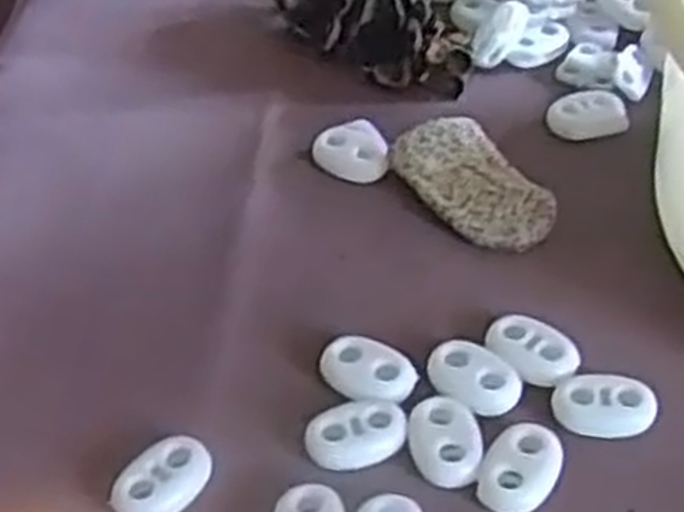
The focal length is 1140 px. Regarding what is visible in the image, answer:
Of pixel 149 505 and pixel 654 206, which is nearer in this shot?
pixel 149 505

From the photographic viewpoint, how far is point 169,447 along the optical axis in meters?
0.243

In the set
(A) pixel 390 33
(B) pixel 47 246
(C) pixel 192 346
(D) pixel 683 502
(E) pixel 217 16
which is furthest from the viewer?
(E) pixel 217 16

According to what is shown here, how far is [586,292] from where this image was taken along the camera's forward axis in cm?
27.7

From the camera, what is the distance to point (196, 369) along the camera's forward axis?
0.869 feet

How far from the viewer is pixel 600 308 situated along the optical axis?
27.1 centimetres

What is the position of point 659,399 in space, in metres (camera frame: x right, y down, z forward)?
(0.070, 0.032, 0.249)

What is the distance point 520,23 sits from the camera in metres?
0.347

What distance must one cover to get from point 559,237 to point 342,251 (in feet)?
0.185

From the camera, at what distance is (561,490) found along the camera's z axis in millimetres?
237

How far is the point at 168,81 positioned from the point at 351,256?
0.309 feet

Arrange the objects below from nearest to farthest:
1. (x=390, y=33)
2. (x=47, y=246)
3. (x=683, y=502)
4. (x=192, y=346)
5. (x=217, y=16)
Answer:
(x=683, y=502)
(x=192, y=346)
(x=47, y=246)
(x=390, y=33)
(x=217, y=16)

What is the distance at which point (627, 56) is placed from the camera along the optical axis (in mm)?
334

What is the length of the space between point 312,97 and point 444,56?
41 mm

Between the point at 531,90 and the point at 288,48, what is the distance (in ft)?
0.252

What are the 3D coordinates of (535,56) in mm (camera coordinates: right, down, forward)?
(59, -61, 347)

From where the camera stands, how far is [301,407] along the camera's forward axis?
25.8 cm

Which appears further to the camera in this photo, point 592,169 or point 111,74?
point 111,74

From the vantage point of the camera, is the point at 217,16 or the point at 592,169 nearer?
the point at 592,169

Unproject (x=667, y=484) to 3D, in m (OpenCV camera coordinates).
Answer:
(0.069, 0.049, 0.238)

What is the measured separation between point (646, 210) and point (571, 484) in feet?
0.290

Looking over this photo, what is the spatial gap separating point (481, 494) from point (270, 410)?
5.2 cm

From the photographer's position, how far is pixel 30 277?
288 millimetres
